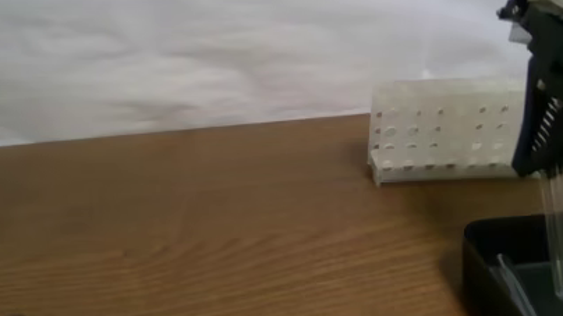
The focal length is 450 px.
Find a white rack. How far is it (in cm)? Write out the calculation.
Pixel: (442, 135)
Edges: (444, 80), (448, 179)
Span in pixels = √((448 - 444)² + (179 - 80)²) = 99 px
Real span ≈ 10.5 cm
Distance from the camera = focal length · real span / span in pixels = 450 · 10.5 / 99 = 47.7 cm
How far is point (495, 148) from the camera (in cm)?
47.5
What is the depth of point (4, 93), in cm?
59.4
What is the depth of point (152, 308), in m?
0.34
